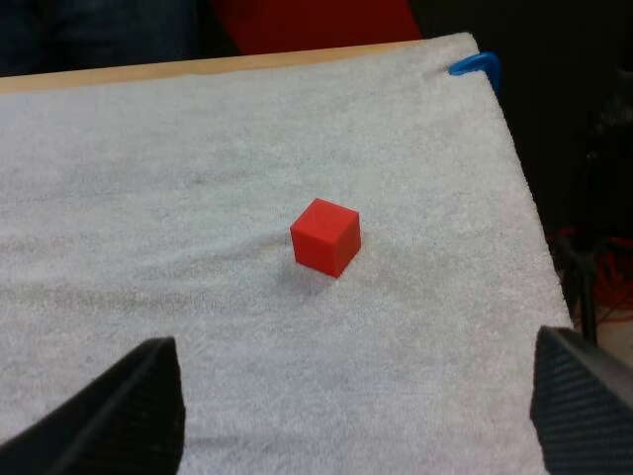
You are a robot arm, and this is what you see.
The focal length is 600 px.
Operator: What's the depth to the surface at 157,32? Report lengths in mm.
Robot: 789 millimeters
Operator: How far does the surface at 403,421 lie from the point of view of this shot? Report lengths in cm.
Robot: 37.9 centimeters
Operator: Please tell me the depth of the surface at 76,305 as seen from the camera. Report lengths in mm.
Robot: 471 millimeters
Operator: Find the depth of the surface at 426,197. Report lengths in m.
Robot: 0.519 meters
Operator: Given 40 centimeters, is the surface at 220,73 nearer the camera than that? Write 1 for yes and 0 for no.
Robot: 0
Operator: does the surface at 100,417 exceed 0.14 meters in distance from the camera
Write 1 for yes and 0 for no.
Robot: 0
